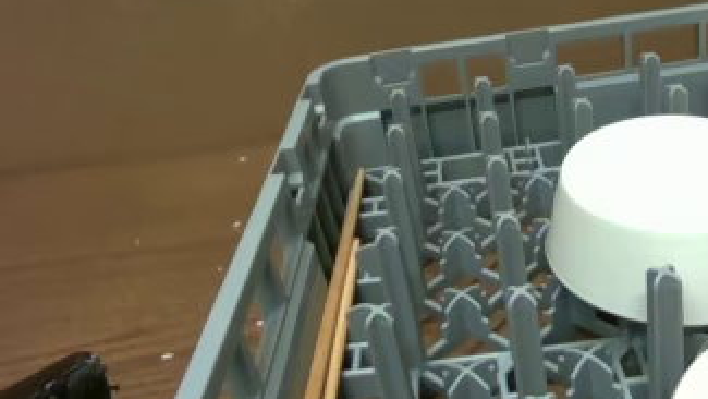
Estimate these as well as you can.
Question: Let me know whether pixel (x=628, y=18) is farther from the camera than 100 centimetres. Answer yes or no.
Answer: no

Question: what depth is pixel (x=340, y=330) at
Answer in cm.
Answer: 37.0

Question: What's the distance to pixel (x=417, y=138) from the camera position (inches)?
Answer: 20.4

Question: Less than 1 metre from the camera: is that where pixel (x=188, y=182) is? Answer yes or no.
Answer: yes

